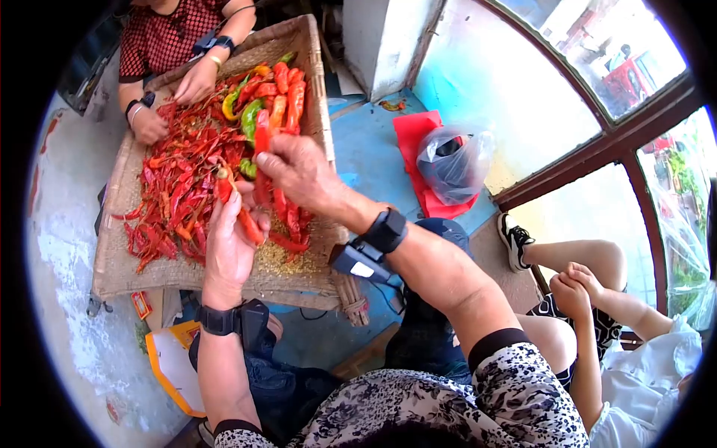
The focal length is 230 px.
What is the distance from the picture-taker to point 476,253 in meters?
0.81

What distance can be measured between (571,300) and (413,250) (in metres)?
0.40

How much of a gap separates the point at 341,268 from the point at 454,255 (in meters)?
0.13

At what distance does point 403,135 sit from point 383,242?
0.67m

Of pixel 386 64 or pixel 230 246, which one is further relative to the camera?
pixel 386 64

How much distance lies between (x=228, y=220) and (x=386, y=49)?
74.5 centimetres

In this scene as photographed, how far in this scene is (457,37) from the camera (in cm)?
52.7

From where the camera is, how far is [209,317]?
20.5cm

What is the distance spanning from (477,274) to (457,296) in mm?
35

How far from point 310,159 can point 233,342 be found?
25.0 cm

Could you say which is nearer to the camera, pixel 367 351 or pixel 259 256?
pixel 259 256

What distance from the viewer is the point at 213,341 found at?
205 millimetres

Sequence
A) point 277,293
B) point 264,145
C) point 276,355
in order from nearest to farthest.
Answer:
point 264,145 → point 277,293 → point 276,355

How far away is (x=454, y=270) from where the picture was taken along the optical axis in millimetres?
247

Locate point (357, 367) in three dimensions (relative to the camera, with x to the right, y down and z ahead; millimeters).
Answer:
(-63, 459, 663)

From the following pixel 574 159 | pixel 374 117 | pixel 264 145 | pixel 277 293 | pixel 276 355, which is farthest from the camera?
pixel 374 117

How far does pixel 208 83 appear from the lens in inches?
11.11

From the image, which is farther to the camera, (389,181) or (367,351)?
(389,181)

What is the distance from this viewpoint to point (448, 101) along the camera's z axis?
30.13 inches

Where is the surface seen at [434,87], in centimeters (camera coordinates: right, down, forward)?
(23.3, -57.3, 77.7)

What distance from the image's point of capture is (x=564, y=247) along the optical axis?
1.946 feet

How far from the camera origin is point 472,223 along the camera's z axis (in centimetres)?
85.9

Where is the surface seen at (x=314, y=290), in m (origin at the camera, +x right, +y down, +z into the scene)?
(-0.096, 0.095, 0.337)
